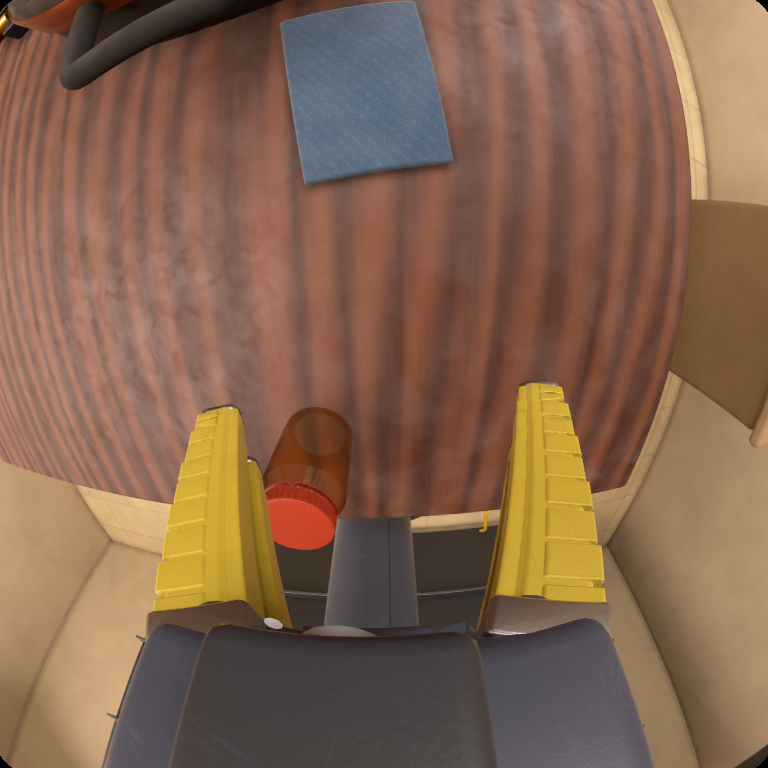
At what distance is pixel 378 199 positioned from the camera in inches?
9.02

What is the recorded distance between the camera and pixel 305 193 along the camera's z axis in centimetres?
22.6

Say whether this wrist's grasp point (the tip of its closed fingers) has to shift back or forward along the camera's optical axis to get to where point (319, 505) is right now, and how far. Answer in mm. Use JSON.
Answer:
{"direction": "forward", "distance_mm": 65}

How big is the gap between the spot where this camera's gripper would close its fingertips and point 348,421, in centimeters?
17.6

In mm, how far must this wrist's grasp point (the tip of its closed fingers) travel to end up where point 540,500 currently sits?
85

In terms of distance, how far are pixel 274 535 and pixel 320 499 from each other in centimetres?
5.4

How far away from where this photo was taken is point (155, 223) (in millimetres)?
226

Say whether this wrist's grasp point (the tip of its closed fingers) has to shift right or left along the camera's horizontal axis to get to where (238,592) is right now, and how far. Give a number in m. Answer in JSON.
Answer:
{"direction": "left", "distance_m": 0.029}

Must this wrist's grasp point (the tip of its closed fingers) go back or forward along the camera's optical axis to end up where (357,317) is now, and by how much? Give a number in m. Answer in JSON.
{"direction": "forward", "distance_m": 0.127}

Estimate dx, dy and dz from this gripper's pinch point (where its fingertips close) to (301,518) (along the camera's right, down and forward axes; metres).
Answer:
(-0.057, 0.073, 0.066)

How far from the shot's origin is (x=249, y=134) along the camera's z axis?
0.651 feet

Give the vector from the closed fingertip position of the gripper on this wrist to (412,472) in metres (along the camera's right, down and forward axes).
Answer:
(0.034, 0.075, 0.202)

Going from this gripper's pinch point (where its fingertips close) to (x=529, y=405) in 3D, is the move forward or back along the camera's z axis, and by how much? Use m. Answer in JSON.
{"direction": "back", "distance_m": 0.031}

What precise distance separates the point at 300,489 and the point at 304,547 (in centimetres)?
5.7

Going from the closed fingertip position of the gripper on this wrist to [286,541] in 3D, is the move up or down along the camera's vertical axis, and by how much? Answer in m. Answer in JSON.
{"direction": "down", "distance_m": 0.100}

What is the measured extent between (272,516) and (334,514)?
0.05 meters

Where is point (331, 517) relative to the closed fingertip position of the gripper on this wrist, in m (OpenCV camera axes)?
(-0.035, 0.071, 0.068)

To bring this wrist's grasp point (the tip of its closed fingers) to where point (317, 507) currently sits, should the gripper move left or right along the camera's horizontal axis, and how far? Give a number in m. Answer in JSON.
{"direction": "left", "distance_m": 0.043}

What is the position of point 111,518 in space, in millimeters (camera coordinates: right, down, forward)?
(-1943, 959, 1575)

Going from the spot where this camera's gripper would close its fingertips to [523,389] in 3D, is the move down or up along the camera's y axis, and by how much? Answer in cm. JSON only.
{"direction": "up", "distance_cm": 2.1}
